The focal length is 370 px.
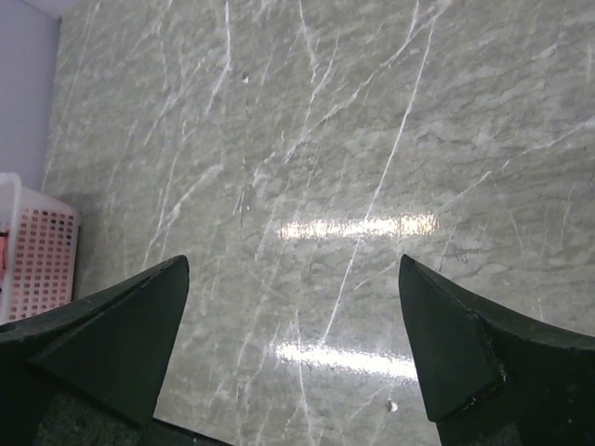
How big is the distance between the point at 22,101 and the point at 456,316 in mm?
905

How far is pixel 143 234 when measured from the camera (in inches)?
19.97

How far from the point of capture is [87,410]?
0.082 m

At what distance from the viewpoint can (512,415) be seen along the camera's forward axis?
68 millimetres

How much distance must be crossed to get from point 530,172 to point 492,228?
0.050 m

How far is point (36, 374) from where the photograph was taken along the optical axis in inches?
2.64

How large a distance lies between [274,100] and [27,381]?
0.385 meters

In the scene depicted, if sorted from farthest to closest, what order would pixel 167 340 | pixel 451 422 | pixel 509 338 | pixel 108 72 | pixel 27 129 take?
pixel 27 129
pixel 108 72
pixel 167 340
pixel 451 422
pixel 509 338

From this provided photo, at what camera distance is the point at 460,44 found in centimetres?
31.3

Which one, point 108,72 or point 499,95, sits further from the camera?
point 108,72

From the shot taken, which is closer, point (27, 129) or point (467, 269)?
point (467, 269)

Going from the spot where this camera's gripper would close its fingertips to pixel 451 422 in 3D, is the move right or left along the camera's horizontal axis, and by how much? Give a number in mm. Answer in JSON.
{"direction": "right", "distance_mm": 44}

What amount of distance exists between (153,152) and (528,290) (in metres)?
0.478

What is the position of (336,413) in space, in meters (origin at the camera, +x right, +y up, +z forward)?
(0.028, -0.175, 0.330)

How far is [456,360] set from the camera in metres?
0.092

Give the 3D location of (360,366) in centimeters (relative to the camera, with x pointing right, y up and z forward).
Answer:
(4.9, -12.9, 32.3)

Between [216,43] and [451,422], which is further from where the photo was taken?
[216,43]

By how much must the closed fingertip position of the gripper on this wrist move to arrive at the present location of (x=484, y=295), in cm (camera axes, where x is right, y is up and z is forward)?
(14.4, -3.9, 13.0)

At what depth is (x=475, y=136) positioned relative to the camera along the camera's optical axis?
29.7 centimetres

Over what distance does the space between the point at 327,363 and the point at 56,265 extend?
1.504ft

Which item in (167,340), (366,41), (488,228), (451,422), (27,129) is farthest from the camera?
(27,129)

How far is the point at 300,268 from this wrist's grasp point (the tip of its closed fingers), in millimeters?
221

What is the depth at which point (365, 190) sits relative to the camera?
342 mm

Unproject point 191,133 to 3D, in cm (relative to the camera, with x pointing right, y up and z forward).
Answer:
(-15.0, 11.5, 48.0)

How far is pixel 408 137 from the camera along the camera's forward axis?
1.071ft

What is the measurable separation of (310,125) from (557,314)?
0.272 meters

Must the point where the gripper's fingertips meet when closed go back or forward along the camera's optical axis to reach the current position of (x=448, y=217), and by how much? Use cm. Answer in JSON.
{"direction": "forward", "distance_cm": 15.1}
